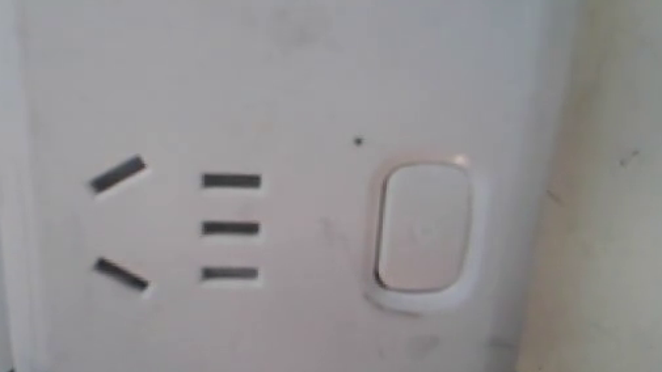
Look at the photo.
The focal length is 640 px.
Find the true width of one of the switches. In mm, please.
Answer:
10
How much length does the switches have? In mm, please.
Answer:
16
